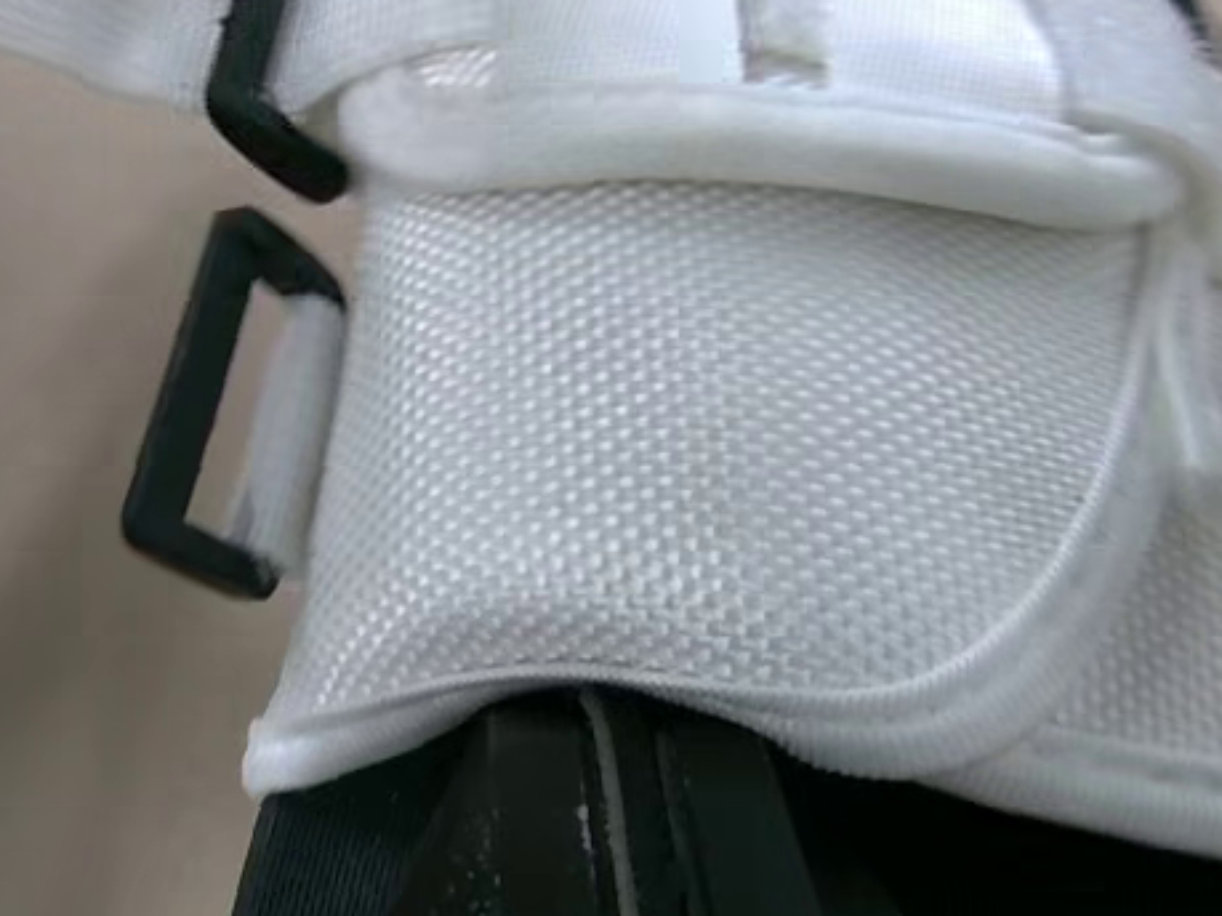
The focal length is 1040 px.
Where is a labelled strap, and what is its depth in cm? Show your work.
Pixel: (299, 395)
Edges: (265, 556), (314, 297)
Apparent size = √((314 - 265)² + (556 - 297)²) = 264 px
Real size ≈ 2.3 cm
Distance from the camera = focal length × real size / apparent size = 1040 × 2.3 / 264 = 9.1 cm
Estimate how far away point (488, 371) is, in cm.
8.0
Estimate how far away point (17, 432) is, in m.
0.171
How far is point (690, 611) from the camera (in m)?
0.070
